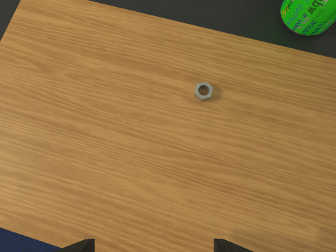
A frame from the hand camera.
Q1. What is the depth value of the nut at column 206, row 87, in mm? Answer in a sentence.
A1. The nut at column 206, row 87 is at a depth of 227 millimeters.

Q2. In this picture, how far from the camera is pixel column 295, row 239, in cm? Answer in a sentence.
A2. In this image, the depth of pixel column 295, row 239 is roughly 20.0 centimeters.

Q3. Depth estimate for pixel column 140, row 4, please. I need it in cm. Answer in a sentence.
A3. Measured from the camera, pixel column 140, row 4 is 25.6 centimeters away.

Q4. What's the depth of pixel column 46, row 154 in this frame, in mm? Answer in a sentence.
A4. Relative to the camera, pixel column 46, row 154 sits at a depth of 221 millimeters.

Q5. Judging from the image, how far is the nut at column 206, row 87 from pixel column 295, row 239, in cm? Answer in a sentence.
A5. The estimated distance from pixel column 295, row 239 to the nut at column 206, row 87 is 15.6 centimeters.

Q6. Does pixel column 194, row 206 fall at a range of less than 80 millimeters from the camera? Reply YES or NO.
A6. NO

